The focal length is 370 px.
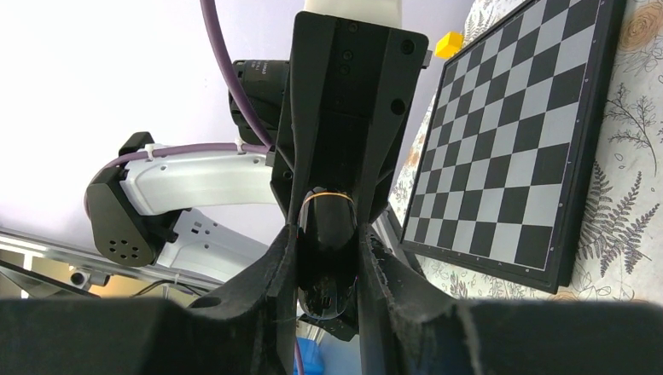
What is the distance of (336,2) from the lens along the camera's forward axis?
20.5 cm

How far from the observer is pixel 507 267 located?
329mm

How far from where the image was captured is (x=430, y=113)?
0.660 meters

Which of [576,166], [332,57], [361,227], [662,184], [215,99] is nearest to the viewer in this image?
[361,227]

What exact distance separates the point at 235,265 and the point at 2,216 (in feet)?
2.150

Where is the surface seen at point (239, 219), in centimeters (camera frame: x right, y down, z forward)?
(-20.0, 6.9, 80.1)

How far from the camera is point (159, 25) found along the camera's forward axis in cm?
64.7

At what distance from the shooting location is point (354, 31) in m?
0.201

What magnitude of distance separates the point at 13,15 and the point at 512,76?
80.1 centimetres

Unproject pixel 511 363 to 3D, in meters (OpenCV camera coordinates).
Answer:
(0.015, 0.014, 0.030)

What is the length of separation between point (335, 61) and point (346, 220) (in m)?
0.109

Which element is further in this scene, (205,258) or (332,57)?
(205,258)

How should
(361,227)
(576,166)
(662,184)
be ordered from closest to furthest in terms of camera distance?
(361,227) → (662,184) → (576,166)

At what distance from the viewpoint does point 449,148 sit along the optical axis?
0.508m

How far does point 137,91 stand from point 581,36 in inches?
27.14

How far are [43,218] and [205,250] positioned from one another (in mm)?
573

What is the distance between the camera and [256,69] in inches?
11.36

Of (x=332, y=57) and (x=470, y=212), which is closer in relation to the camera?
(x=332, y=57)

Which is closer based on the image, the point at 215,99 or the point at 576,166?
the point at 576,166

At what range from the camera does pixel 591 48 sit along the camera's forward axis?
30.5 cm

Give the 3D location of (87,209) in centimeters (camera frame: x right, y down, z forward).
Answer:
(-24.2, 2.2, 36.3)

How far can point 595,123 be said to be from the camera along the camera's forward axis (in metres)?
0.296

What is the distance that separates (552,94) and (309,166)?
27.8 centimetres
